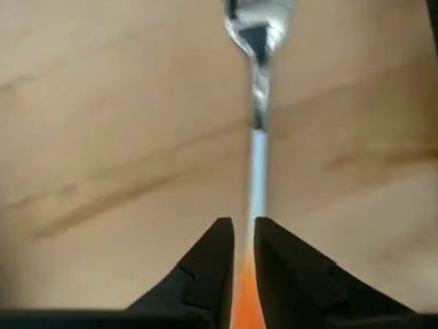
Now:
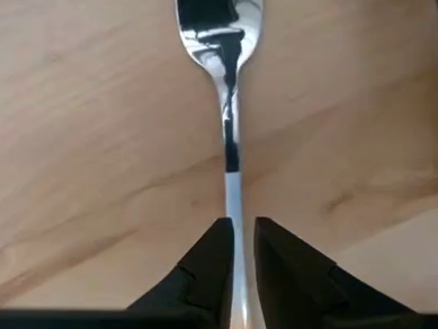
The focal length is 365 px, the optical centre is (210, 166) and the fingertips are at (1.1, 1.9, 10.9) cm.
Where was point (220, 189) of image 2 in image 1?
[249, 146]
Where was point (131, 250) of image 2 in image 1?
[177, 191]
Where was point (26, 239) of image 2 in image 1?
[96, 177]
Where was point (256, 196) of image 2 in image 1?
[276, 153]
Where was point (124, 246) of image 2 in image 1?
[173, 186]
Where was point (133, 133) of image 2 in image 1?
[185, 97]
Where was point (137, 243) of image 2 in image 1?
[183, 184]
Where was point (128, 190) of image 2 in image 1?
[179, 142]
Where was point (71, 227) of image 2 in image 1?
[132, 168]
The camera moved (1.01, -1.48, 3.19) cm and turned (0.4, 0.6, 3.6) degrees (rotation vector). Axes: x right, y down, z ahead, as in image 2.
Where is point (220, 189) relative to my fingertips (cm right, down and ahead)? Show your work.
Match in image 1: (249, 146)
Lens distortion: small
Corrected for the turn = (249, 146) rotated by (-0.4, -0.6, -3.6) degrees = (244, 146)
Disparity in y = 146 − 189 = -43 px
Pixels from centre = 146 − 166 = -20 px
Depth = (focal length × move down − pixels from centre × move ahead) / disparity = (365 × (-1.48) − (-20) × 3.19) / (-43) = (-540.2 − (-63.8)) / (-43) = -476.4 / (-43) = 11.1 cm
Right of the camera = (x − centre x) × depth / focal length = (220 − 210) × 11.1 / 365 = 0.3 cm
Down from the camera = (y − centre y) × depth / focal length = (189 − 166) × 11.1 / 365 = 0.7 cm
Offset = (right, down, depth) − fingertips = (0.3, 0.7, 11.1) − (1.1, 1.9, 10.9) = (-0.8, -1.2, 0.2) cm
Would closing now pinch that exact spot? maybe
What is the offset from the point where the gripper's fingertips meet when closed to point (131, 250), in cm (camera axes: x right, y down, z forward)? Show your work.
Match in image 1: (177, 191)
Lens distortion: small
Corrected for the turn = (177, 191) rotated by (-0.4, -0.6, -3.6) degrees = (175, 196)
Disparity in y = 196 − 250 = -54 px
Pixels from centre = 196 − 166 = 30 px
Depth = (focal length × move down − pixels from centre × move ahead) / disparity = (365 × (-1.48) − 30 × 3.19) / (-54) = (-540.2 − 95.7) / (-54) = -635.9 / (-54) = 11.8 cm
Right of the camera = (x − centre x) × depth / focal length = (131 − 210) × 11.8 / 365 = -2.6 cm
Down from the camera = (y − centre y) × depth / focal length = (250 − 166) × 11.8 / 365 = 2.7 cm
Offset = (right, down, depth) − fingertips = (-2.6, 2.7, 11.8) − (1.1, 1.9, 10.9) = (-3.7, 0.8, 0.9) cm
Would closing now pinch that exact spot? maybe
